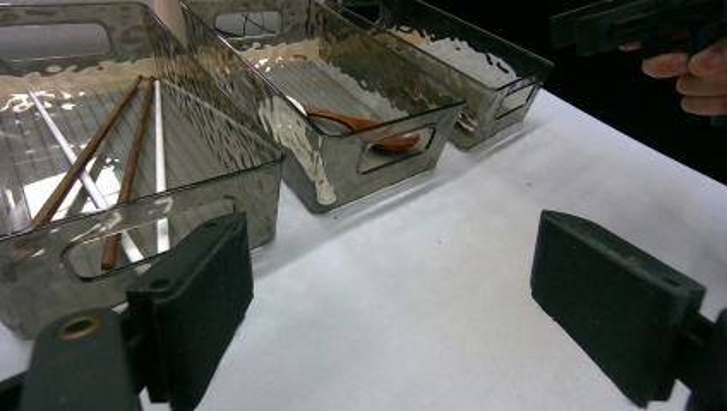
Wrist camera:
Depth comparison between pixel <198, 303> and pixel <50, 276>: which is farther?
I'd go with pixel <50, 276>.
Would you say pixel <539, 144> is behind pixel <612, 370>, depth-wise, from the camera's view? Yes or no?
Yes.
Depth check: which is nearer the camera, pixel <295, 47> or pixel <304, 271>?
Pixel <304, 271> is closer.
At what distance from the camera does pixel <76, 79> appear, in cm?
Its depth is about 34.7 cm.
